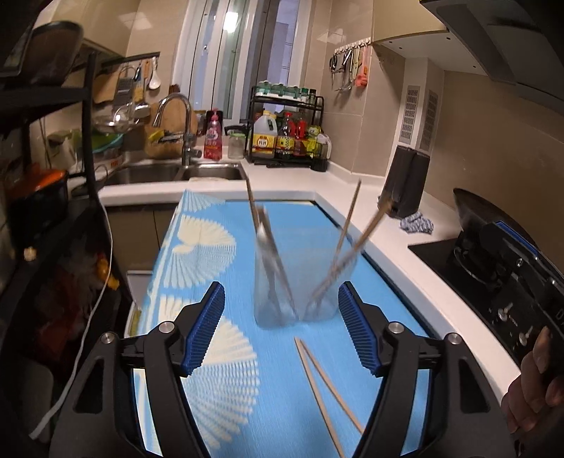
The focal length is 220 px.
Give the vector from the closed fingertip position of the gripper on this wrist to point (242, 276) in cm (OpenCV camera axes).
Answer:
(-7.9, 6.0, 29.1)

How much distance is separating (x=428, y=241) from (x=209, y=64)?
55.31 inches

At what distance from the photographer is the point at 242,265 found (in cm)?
45.0

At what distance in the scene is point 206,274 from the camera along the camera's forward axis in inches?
15.98

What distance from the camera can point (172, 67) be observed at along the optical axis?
0.842 m

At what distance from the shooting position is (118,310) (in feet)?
2.006

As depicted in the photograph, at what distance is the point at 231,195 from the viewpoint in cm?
70.6

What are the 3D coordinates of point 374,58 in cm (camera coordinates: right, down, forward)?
(40.2, -74.9, 66.5)

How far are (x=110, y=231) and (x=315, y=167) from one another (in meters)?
0.991

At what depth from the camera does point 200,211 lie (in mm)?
599

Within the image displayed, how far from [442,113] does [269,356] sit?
3.805ft

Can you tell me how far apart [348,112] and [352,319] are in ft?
3.413

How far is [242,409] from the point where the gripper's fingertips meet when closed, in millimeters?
210

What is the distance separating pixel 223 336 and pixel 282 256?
0.162 m

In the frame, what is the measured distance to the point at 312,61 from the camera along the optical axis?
1019 mm

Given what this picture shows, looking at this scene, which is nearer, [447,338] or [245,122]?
[447,338]

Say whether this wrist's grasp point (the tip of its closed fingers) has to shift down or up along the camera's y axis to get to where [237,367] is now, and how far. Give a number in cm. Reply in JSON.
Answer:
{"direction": "down", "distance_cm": 15.8}

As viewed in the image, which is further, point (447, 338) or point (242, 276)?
point (242, 276)

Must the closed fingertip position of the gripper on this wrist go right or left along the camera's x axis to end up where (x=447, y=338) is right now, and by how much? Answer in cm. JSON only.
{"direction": "right", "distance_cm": 6.9}

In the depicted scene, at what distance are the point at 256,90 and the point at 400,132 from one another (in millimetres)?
753

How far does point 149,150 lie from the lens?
3.135ft

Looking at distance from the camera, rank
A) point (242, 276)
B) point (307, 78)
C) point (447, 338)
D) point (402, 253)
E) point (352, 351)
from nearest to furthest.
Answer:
point (447, 338), point (352, 351), point (242, 276), point (402, 253), point (307, 78)

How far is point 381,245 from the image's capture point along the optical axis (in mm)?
496

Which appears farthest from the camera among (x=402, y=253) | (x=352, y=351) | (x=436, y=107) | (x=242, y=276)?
(x=436, y=107)

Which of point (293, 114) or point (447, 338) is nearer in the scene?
point (447, 338)

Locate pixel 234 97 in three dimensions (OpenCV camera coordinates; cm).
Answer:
(-28.6, -78.5, 110.4)

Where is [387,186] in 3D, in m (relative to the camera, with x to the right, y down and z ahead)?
(0.363, -0.146, 0.680)
